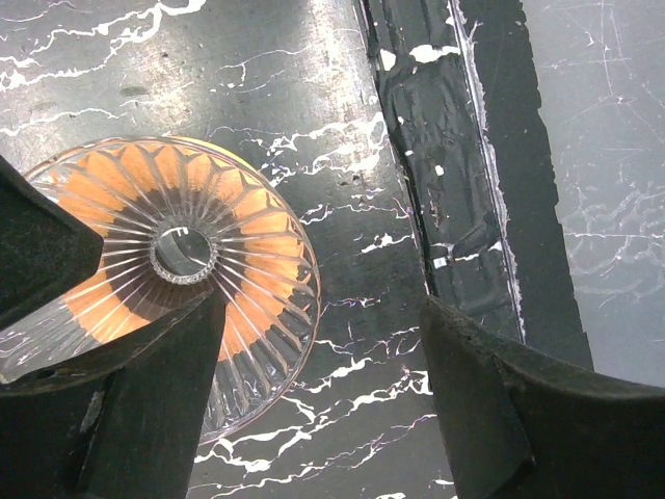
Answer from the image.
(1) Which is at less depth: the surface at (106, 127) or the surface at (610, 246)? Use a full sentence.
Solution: Of the surface at (610, 246) and the surface at (106, 127), the one nearer the lens is the surface at (106, 127).
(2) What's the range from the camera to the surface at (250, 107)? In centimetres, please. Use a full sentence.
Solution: Looking through the camera, the surface at (250, 107) is about 30.1 centimeters away.
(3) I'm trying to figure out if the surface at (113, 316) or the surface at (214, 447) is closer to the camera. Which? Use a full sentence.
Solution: Between the surface at (113, 316) and the surface at (214, 447), the one more in the foreground is the surface at (113, 316).
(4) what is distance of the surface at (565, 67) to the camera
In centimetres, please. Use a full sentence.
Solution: From where the picture was taken, the surface at (565, 67) is about 32.4 centimeters away.
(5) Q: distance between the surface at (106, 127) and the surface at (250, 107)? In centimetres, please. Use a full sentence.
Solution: Measured in 3D, the distance from the surface at (106, 127) to the surface at (250, 107) is 10.5 centimeters.
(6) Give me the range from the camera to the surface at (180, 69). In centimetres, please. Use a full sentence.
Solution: Relative to the camera, the surface at (180, 69) sits at a depth of 29.0 centimeters.
